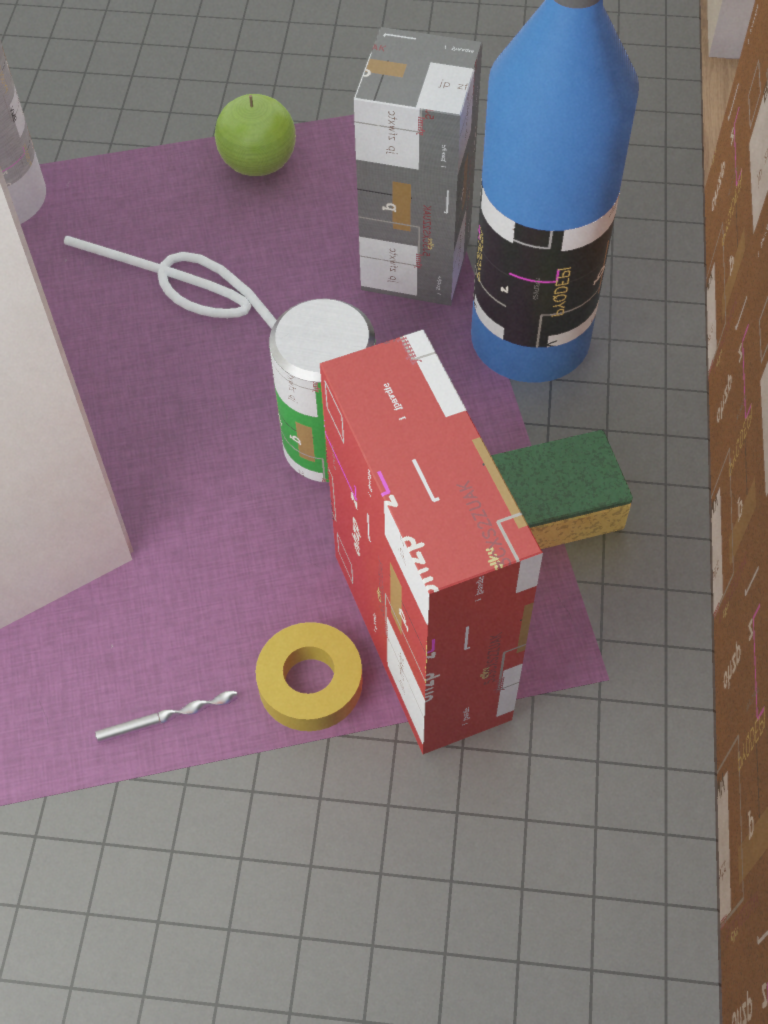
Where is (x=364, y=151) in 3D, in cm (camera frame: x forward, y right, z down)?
(87.8, -1.3, -23.9)

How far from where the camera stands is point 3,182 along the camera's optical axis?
59.6 centimetres

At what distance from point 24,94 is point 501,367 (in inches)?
19.34

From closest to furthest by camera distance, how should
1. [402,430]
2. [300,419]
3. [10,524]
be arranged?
[402,430] < [10,524] < [300,419]

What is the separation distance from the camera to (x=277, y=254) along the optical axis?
3.343ft

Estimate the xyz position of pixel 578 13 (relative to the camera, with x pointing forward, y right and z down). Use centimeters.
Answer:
(71.8, 10.6, -27.1)

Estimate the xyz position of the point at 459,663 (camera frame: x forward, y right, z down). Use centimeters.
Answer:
(71.0, 4.1, 8.1)

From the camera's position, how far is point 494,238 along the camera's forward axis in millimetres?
851

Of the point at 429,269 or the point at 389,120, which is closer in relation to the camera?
the point at 389,120

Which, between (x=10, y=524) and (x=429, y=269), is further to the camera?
(x=429, y=269)

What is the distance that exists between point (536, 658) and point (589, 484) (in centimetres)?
11.9

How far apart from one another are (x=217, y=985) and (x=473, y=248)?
1.871 ft

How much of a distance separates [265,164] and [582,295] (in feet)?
0.977

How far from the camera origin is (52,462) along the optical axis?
2.480 ft

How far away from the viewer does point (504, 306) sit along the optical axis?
893 mm

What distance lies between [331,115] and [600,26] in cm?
41.0

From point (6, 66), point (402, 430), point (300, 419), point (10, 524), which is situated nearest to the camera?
point (402, 430)

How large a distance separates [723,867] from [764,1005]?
0.726 feet

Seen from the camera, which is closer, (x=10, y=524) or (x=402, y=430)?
(x=402, y=430)

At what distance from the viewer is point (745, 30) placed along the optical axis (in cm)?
209.9

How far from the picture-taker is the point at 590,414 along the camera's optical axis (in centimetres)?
93.7

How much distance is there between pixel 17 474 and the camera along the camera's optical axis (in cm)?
74.6

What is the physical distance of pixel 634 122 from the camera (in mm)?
1092
